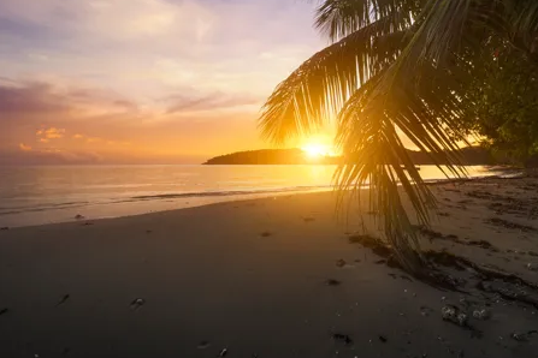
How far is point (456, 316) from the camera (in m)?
2.898
